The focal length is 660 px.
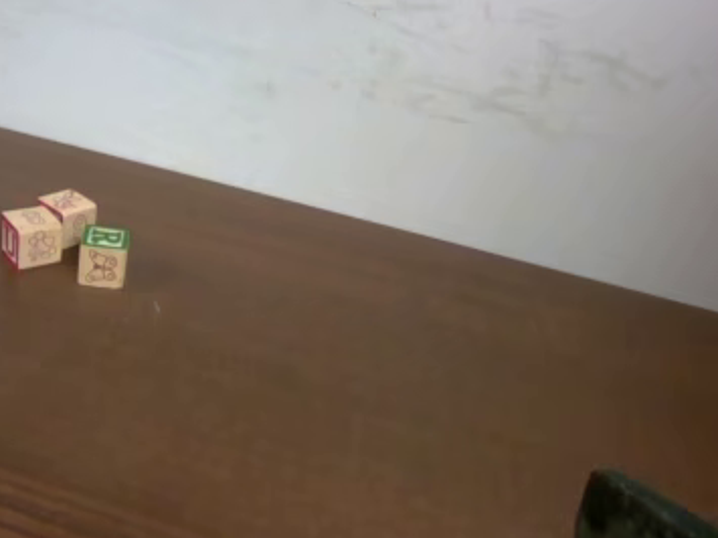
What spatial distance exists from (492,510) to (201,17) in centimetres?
44.8

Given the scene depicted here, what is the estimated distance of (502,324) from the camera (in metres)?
0.539

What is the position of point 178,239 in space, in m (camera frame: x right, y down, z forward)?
(-0.144, -0.024, 0.510)

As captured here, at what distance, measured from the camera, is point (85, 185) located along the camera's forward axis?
0.545 metres

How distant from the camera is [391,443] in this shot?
1.244 ft

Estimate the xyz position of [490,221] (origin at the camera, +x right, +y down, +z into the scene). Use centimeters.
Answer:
(12.1, -4.5, 64.4)

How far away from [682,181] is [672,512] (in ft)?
1.971

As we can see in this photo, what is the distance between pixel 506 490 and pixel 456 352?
12.5 cm

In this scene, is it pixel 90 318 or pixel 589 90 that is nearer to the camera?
pixel 90 318

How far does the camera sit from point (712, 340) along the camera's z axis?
625 millimetres

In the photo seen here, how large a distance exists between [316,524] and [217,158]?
0.396 metres

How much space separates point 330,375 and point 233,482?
0.114m

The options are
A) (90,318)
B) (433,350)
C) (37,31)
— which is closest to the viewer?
(90,318)

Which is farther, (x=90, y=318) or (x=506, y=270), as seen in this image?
(x=506, y=270)

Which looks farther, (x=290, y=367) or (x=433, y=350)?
(x=433, y=350)

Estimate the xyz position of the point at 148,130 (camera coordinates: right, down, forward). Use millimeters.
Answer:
(-201, -132, 603)

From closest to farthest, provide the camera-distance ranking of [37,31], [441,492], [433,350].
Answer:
[441,492] < [433,350] < [37,31]

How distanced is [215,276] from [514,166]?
29.8 centimetres

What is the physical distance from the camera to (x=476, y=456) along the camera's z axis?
391 mm

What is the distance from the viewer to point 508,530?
1.146 ft

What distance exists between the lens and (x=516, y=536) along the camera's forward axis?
13.65 inches

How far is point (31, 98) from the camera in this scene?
0.588 m

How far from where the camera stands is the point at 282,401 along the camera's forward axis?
1.249 feet
